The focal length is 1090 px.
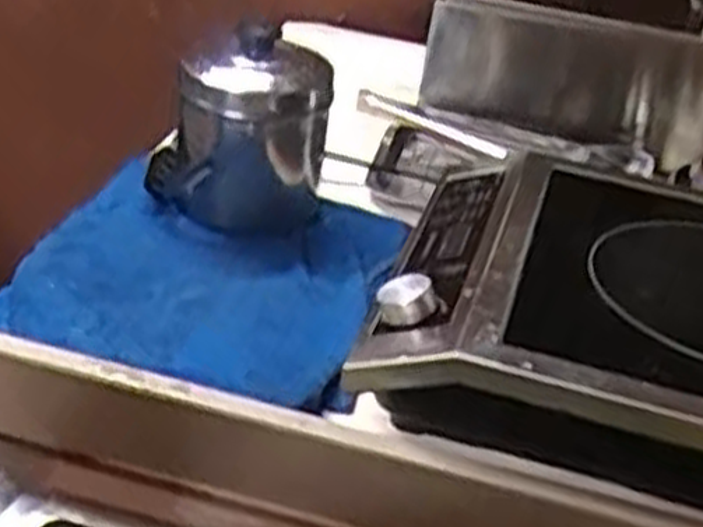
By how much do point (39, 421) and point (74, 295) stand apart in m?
0.157

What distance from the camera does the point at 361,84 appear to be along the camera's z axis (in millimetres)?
1318

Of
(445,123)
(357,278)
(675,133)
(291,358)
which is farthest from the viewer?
(675,133)

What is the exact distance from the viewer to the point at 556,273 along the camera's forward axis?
36.17 inches

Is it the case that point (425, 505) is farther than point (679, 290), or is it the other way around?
point (679, 290)

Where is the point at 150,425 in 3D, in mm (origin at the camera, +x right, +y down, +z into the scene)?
(-135, 109, 731)

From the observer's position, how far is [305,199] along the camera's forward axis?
1.089 m

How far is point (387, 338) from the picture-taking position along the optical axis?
752 millimetres

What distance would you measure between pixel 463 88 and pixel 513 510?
2.770 ft

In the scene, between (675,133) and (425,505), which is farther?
(675,133)

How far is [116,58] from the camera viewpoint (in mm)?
1600

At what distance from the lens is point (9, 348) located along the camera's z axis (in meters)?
0.741

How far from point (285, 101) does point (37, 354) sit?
38.8cm

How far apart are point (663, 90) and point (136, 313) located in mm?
819

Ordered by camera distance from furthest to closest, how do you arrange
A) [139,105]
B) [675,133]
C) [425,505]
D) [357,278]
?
[139,105] → [675,133] → [357,278] → [425,505]

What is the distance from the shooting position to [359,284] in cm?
97.1

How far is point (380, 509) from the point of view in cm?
71.7

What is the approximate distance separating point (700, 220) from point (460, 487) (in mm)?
372

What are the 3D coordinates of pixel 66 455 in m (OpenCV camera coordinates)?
(-0.197, 0.132, 0.755)

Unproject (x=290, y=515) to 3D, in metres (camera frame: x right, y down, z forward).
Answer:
(-0.041, 0.169, 0.735)

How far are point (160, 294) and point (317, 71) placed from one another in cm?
25.6

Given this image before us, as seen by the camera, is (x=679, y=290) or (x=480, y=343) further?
(x=679, y=290)

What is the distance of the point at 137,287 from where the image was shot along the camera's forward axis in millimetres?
915
